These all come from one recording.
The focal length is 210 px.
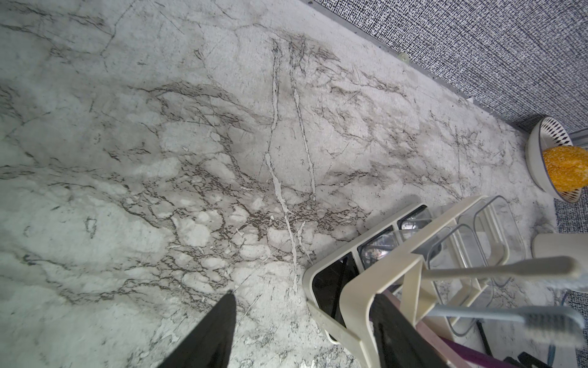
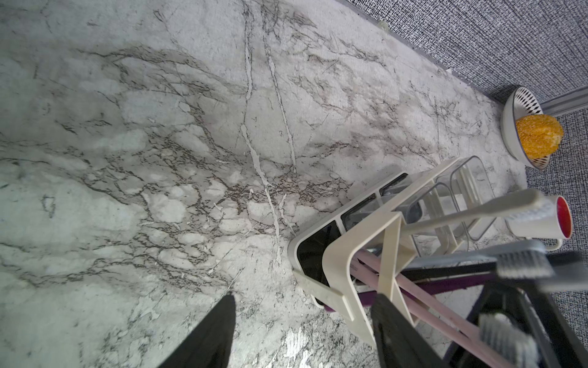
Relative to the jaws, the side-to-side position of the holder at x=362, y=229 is 5.1cm right.
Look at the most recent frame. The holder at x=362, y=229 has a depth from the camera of 17.0cm.
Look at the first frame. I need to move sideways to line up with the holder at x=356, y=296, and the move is 4.1cm right.
